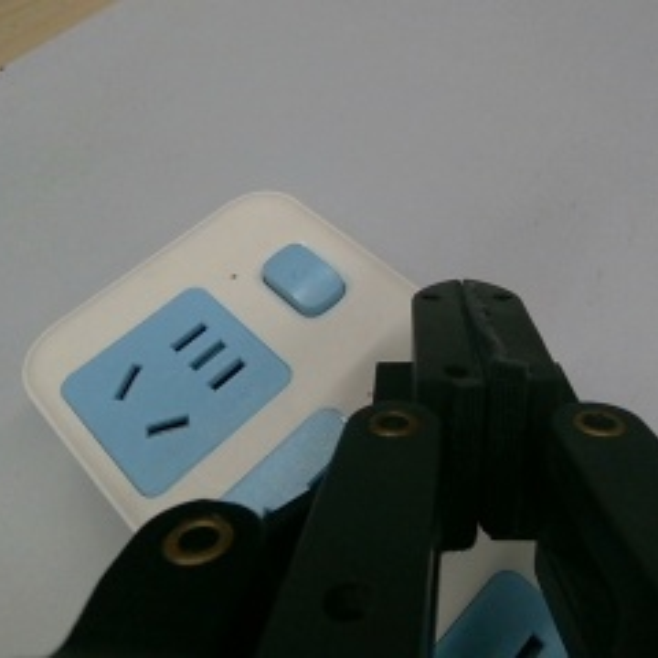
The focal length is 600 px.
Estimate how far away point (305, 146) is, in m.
0.187
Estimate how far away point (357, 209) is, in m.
0.172
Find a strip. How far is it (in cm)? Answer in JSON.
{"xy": [179, 355], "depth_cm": 11.8}
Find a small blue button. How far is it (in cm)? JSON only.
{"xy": [302, 278], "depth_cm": 12.5}
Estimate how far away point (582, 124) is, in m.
0.188
